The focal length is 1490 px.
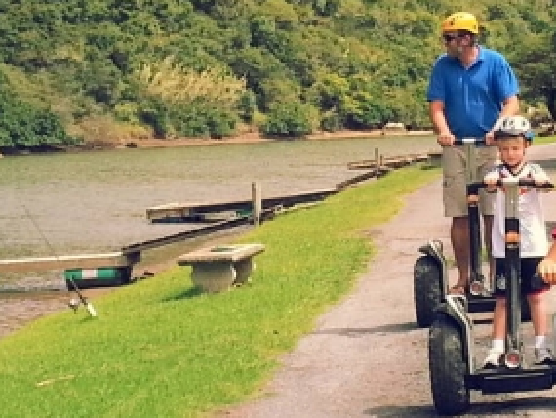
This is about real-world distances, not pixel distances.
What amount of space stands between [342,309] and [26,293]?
574 inches

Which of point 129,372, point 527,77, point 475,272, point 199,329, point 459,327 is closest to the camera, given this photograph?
point 459,327

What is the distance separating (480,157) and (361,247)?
1125 cm

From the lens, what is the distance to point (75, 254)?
31626 mm

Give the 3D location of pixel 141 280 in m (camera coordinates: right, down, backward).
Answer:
(-2.46, 1.28, -26.95)

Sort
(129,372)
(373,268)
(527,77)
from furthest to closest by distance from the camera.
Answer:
1. (527,77)
2. (373,268)
3. (129,372)

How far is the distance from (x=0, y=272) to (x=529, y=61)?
27.1 meters

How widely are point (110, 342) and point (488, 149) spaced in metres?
6.46

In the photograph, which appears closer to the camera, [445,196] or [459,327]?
[459,327]

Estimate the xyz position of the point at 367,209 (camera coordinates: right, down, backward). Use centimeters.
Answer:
(182, 2, -3022)

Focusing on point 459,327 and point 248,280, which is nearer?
point 459,327

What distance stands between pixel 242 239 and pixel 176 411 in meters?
20.6

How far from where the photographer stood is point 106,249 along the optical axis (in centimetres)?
3456

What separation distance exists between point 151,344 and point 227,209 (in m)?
26.9

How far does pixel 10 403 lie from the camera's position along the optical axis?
12.2 metres

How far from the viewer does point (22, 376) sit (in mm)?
14255

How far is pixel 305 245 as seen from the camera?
77.4ft

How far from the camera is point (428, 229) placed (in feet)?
77.8

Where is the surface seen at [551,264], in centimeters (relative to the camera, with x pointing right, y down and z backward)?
(94, 19, -512)

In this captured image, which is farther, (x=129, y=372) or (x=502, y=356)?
(x=129, y=372)

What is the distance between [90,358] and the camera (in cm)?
1439

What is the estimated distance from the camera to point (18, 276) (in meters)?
30.7

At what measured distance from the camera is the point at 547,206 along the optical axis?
25.2 meters
